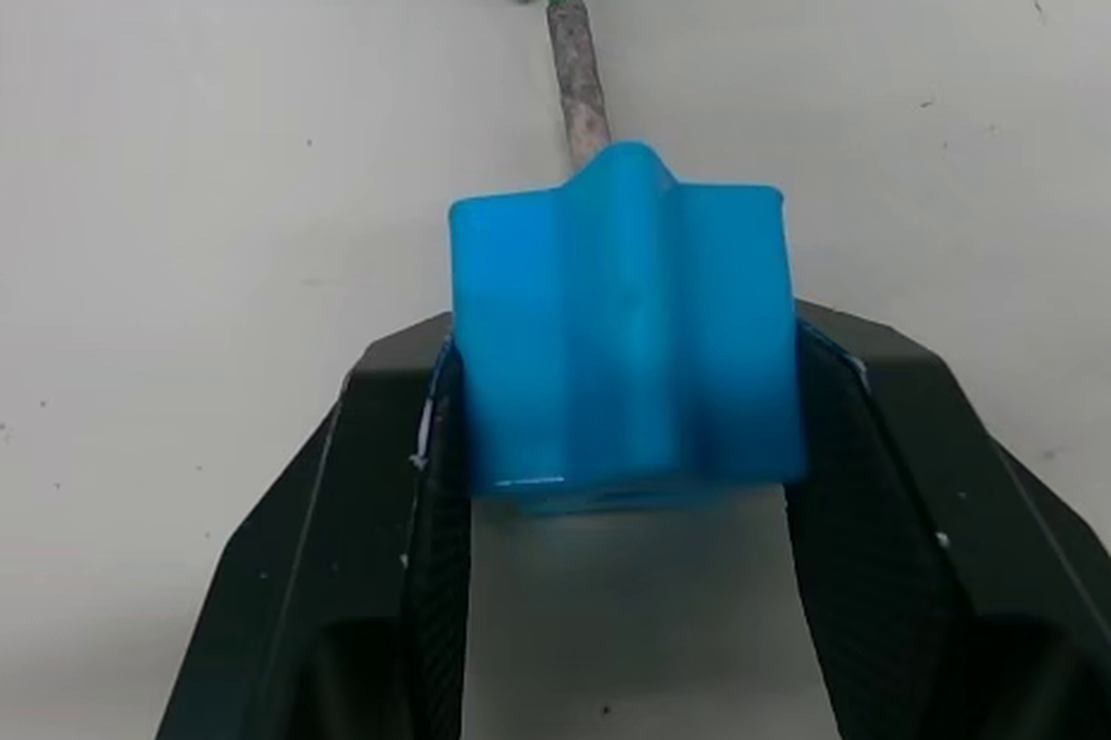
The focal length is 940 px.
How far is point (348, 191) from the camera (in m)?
0.109
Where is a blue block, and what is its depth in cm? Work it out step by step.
Location: (626, 327)
Opposite edges: (455, 337), (794, 310)
Size in pixels = √((794 - 455)² + (337 - 310)²) = 340 px
Real size ≈ 3.0 cm
Depth = focal length · real size / size in pixels = 940 · 3.0 / 340 = 8.3 cm
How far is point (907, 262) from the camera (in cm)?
10.3
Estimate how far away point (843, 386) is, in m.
0.074
